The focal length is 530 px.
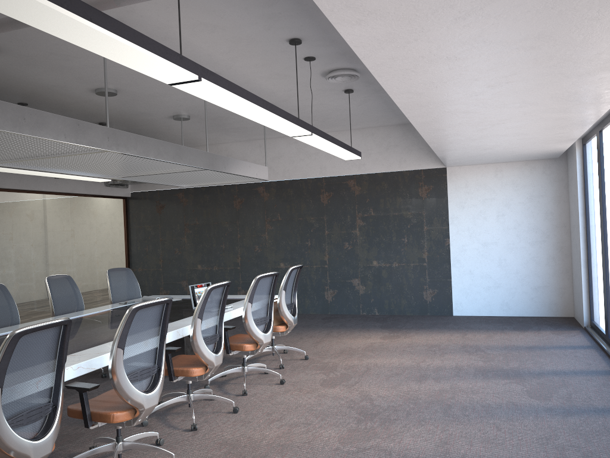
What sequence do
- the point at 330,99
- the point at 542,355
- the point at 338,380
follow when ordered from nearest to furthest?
1. the point at 338,380
2. the point at 542,355
3. the point at 330,99

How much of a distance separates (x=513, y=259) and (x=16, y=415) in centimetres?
777

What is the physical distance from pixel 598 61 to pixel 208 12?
2859 millimetres

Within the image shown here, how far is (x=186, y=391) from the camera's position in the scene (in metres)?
5.33

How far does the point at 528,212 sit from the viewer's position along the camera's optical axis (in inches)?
340

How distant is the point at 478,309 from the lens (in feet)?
29.2

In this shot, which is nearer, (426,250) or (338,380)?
(338,380)

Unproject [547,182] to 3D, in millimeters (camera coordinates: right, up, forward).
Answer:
(3921, 755, 8534)

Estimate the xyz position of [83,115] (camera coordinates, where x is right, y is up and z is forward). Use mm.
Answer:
(-3166, 1623, 7556)

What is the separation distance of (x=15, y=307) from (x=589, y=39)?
224 inches

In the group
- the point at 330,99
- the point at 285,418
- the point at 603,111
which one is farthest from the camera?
the point at 330,99

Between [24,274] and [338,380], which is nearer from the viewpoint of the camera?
[338,380]

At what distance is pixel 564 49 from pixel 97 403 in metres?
3.70

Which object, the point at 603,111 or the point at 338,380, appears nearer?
the point at 603,111

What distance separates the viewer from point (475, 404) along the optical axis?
459 cm

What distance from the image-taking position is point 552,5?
94.3 inches

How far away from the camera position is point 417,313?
9.25 metres

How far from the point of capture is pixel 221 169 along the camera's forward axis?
616 centimetres

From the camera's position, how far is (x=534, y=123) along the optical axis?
529 cm

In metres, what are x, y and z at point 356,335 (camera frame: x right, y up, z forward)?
(0.75, -1.56, 7.74)

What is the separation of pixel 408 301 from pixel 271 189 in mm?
3295

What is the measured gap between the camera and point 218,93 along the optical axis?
331cm

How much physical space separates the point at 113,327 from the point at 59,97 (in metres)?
3.27
